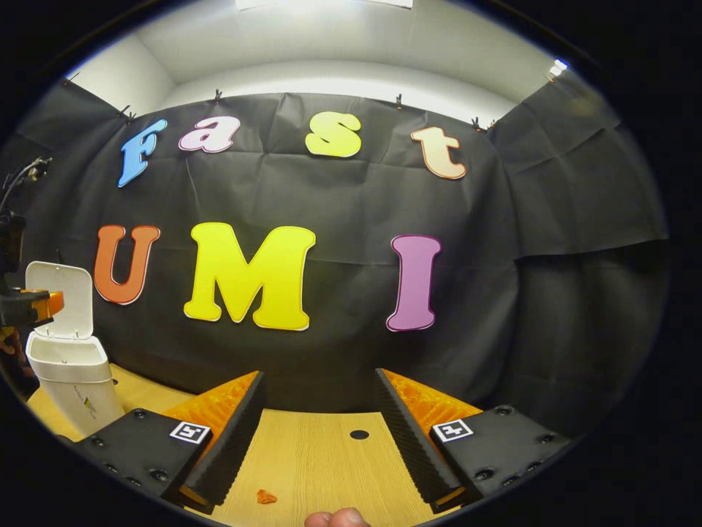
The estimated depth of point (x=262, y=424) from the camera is 19 inches.
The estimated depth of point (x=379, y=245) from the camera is 26 inches.
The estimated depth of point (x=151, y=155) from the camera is 22 inches.
